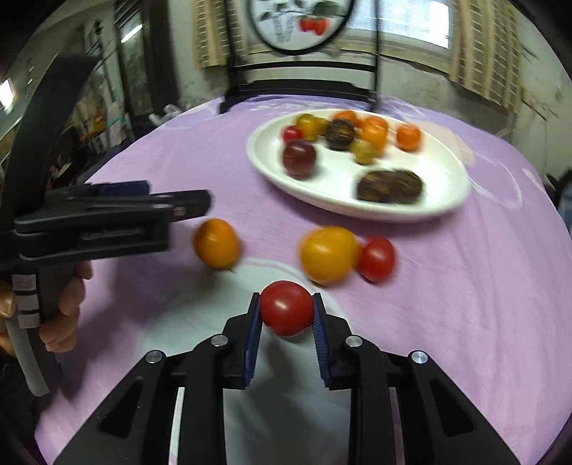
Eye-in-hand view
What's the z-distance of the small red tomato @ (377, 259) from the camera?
14 centimetres
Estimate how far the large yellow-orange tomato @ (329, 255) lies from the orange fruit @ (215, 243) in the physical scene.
8 centimetres
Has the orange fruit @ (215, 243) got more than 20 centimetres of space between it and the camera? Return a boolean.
false
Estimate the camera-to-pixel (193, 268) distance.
17 centimetres
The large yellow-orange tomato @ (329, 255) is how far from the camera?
13 centimetres
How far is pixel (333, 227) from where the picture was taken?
14 centimetres
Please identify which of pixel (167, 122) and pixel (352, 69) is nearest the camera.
pixel (352, 69)
